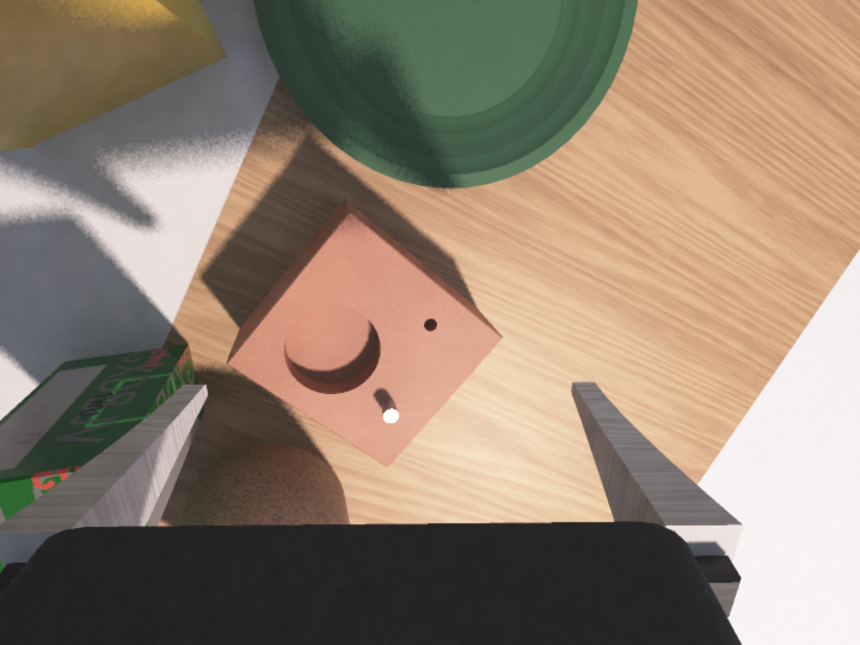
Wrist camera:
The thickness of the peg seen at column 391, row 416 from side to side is 0.005 m.
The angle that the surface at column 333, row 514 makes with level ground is 88 deg.
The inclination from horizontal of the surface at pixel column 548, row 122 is 25 deg.
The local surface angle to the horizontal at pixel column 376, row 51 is 0 deg.
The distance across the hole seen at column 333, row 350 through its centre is 0.033 m.
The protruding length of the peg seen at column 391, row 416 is 0.008 m.
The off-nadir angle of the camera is 21 deg.
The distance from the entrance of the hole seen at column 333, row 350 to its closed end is 0.009 m.
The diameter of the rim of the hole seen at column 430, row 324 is 0.005 m.
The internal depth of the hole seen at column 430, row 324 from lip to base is 0.005 m.
